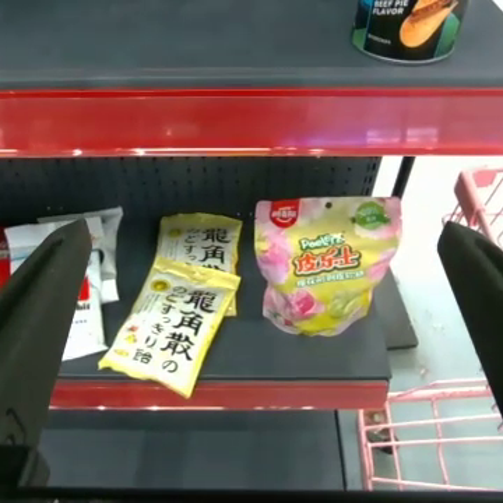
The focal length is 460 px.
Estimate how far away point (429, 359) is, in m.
1.17
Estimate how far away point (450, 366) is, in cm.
116.2
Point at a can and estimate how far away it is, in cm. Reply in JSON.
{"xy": [404, 28], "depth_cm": 26.9}
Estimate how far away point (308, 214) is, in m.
0.54
